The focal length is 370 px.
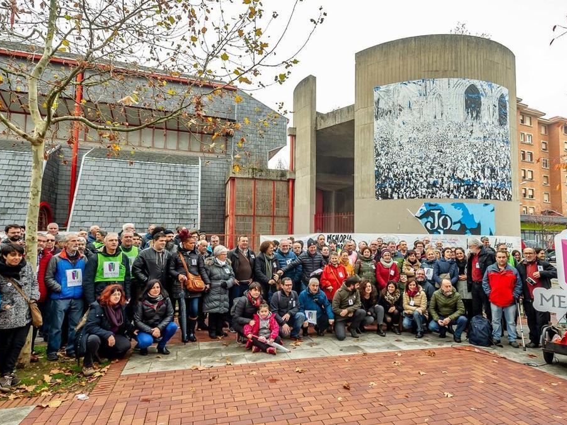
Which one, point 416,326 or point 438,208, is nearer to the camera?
point 416,326

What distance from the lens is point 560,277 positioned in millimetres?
6032

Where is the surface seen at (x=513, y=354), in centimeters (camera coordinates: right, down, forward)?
(410, 253, 632)

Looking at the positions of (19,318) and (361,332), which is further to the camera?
(361,332)

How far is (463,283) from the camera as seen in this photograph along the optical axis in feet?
26.6

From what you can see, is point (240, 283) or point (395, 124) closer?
point (240, 283)

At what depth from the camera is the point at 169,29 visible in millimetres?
6786

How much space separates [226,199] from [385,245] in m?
12.1

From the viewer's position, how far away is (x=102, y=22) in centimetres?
665

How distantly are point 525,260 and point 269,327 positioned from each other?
5.28 metres

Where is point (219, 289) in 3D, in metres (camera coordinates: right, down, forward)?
(-1.25, 1.53, 7.52)

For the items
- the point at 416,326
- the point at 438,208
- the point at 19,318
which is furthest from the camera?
the point at 438,208

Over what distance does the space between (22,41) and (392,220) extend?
14.7m

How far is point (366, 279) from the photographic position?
8193 millimetres

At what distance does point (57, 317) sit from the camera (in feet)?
20.7

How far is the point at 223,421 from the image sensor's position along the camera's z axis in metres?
3.99

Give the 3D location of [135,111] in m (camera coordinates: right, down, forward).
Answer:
(-7.87, -5.40, 20.60)

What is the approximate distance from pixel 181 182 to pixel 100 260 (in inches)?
475

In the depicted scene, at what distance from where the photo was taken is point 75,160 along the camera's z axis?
1877 centimetres

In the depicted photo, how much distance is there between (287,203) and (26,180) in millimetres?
11706

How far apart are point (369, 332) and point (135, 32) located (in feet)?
24.4

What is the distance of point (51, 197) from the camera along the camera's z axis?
18448mm

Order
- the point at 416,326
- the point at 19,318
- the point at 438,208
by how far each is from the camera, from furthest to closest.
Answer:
the point at 438,208 > the point at 416,326 > the point at 19,318
